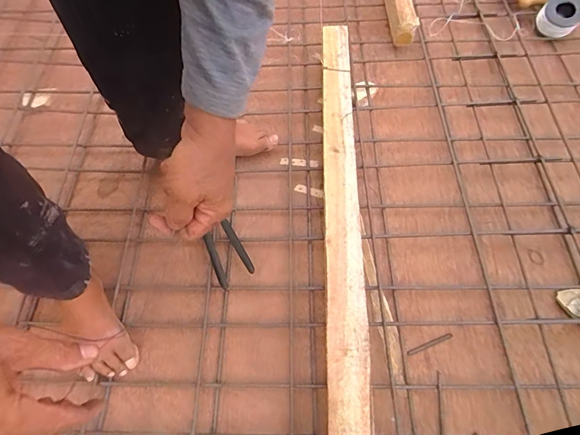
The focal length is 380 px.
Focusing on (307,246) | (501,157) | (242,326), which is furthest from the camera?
(501,157)

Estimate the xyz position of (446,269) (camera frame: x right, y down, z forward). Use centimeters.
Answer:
(26.8, 8.9, 66.9)

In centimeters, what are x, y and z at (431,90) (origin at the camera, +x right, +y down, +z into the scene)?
(31.1, -28.0, 85.8)

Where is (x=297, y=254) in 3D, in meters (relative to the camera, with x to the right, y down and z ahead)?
(0.013, 0.064, 0.672)

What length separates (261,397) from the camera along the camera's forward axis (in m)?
0.553

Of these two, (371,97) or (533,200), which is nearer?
(533,200)

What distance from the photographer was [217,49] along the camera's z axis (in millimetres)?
290

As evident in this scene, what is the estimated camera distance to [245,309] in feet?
2.045

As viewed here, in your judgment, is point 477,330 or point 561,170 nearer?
point 477,330

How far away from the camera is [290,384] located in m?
0.557

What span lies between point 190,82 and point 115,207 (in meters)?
0.498

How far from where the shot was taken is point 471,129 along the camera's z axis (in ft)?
2.678

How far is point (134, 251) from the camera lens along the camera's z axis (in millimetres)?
678

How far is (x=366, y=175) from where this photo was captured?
2.445 feet

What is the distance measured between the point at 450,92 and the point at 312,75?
30.7 cm

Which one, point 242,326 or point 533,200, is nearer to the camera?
point 242,326

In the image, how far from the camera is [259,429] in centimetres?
53.1

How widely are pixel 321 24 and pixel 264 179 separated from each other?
0.465 m

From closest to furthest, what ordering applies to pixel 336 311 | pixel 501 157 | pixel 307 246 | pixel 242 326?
pixel 336 311 < pixel 242 326 < pixel 307 246 < pixel 501 157

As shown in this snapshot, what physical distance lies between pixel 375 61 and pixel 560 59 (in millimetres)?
431

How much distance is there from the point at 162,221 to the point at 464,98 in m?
0.737

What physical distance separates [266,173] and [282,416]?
0.429 meters

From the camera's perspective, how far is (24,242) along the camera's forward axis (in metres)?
0.417
